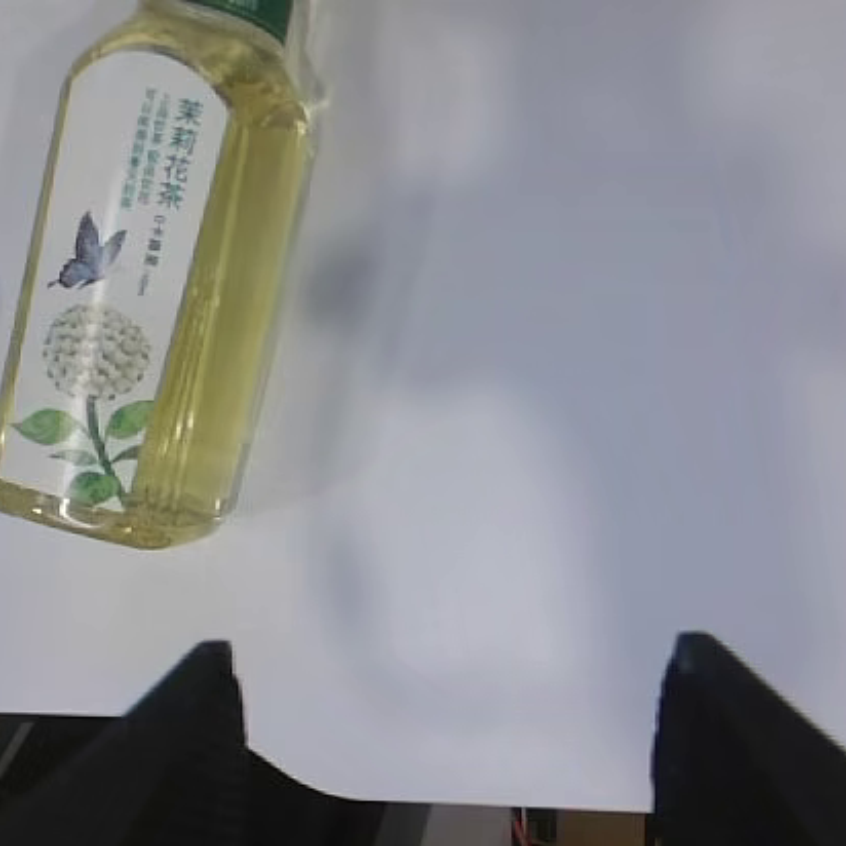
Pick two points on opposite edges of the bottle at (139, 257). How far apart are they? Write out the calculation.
True span ≈ 6.8 cm
Opposite edges: (34, 236), (278, 287)
Span in the image = √((278 − 34)² + (287 − 236)²) = 249 px
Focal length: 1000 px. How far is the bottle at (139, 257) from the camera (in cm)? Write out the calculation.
Distance = focal length × true span / span in the image = 1000 × 6.8 / 249 = 27.3 cm
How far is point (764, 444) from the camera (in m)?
0.308
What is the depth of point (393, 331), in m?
0.318
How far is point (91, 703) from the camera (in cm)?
33.5
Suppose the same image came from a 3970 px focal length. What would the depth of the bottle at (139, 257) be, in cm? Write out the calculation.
Distance = focal length × true span / span in the image = 3970 × 6.8 / 249 = 108.4 cm
